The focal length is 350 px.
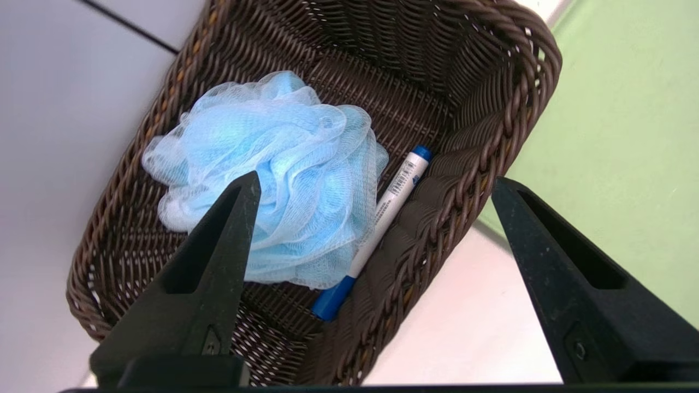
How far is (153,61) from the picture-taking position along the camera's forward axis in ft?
0.685

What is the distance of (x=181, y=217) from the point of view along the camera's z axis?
7.49 inches

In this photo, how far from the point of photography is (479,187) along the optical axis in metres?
0.173

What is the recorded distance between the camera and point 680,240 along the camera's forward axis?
0.226 meters

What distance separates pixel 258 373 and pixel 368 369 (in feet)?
0.354

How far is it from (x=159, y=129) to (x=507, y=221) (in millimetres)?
206

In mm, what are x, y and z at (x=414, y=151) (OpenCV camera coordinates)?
(49, -35, 261)

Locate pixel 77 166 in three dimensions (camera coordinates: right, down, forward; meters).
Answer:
(-0.166, -0.020, 0.213)

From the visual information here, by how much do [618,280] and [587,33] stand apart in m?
0.245

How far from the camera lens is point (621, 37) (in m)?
0.242

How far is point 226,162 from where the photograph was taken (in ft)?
0.599

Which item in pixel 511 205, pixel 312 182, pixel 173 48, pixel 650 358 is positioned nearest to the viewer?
pixel 650 358

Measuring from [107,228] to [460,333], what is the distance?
0.863ft

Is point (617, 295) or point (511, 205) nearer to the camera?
point (617, 295)

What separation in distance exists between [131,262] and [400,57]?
0.249m

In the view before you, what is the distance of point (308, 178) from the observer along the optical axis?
0.191 metres

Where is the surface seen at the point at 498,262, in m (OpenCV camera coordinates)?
(0.111, 0.047, 0.261)

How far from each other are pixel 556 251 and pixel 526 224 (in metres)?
0.016

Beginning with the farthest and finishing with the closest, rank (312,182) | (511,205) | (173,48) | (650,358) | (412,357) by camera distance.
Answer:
(412,357), (173,48), (312,182), (511,205), (650,358)

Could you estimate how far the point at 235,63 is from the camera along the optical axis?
0.236 meters

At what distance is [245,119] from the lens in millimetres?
186

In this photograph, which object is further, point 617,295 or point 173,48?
point 173,48

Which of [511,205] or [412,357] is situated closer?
[511,205]
